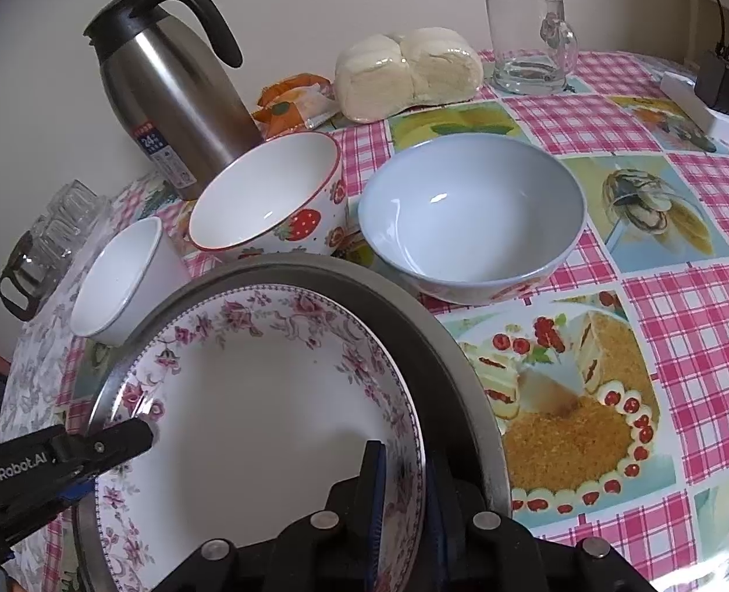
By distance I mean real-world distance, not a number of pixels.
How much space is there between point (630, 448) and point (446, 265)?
13.9cm

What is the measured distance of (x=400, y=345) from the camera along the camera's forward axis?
5.07 inches

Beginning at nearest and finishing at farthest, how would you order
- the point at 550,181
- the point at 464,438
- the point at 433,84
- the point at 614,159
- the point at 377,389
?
the point at 464,438 < the point at 377,389 < the point at 550,181 < the point at 614,159 < the point at 433,84

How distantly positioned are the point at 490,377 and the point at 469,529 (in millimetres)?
109

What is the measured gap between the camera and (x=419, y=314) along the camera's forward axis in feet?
0.43

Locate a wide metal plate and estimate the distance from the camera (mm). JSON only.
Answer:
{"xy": [438, 343], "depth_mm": 122}

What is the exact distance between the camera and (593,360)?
15.5cm

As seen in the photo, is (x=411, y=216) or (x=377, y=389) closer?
(x=377, y=389)

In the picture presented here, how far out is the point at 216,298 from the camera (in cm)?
17.7

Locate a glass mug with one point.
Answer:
(532, 41)

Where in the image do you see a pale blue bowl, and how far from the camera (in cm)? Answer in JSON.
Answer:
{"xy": [473, 216], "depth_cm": 20.6}

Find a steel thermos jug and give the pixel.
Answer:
(170,88)

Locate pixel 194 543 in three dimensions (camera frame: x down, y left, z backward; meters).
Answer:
(0.123, 0.095, -0.139)

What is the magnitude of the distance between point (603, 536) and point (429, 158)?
22.3 cm

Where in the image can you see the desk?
[712,326]

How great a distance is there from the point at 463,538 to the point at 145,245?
0.33 metres

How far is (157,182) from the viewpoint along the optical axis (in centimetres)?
47.2

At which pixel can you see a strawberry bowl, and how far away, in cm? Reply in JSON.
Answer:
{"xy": [269, 204], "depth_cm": 27.8}

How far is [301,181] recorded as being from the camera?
0.891 ft

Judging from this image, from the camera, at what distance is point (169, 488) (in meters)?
0.16

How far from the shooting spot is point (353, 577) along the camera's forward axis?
0.06 meters

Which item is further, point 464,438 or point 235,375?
point 235,375

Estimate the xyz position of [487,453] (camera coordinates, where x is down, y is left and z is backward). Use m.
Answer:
(0.047, -0.037, -0.096)
